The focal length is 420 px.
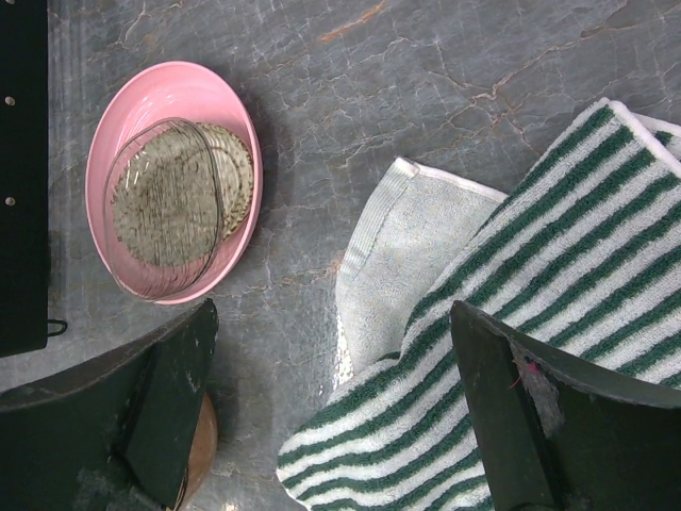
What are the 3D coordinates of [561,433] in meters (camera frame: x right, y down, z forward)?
(0.042, 0.033, 0.078)

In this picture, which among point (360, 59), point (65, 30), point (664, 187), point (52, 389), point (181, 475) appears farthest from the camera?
point (65, 30)

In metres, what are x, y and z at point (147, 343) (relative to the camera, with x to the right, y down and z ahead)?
(-0.048, 0.022, 0.105)

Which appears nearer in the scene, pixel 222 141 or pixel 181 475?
pixel 181 475

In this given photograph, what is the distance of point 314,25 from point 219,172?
0.135 m

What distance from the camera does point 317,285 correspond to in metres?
0.314

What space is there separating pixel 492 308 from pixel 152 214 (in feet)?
0.973

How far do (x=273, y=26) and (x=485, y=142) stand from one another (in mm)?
192

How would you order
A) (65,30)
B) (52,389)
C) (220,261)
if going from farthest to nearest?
(65,30) → (220,261) → (52,389)

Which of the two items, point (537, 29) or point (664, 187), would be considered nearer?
point (664, 187)

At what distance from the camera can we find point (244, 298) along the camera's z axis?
1.131ft

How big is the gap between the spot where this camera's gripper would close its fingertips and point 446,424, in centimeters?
11.9

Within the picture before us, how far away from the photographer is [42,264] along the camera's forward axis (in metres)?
0.418

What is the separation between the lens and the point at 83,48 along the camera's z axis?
1.404 ft

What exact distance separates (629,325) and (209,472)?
1.126 feet

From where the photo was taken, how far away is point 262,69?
0.332 m

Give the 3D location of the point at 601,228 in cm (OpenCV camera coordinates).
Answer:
(14.2, -1.5, 22.2)

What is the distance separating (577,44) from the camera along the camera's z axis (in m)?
0.237

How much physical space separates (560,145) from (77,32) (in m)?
0.478

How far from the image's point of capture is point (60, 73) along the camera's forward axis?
17.54 inches

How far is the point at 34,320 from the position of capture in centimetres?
41.6

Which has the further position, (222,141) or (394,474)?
(222,141)

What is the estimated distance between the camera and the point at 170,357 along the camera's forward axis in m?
0.109

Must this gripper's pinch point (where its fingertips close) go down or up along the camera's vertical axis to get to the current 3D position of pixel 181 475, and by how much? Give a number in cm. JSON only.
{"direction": "down", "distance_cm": 4.1}

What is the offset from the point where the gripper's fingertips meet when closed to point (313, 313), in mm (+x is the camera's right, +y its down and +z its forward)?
(-17, 23, 168)

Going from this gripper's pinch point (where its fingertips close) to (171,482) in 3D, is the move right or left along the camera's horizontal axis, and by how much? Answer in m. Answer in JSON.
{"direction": "left", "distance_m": 0.042}

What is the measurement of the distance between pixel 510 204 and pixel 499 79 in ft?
0.275
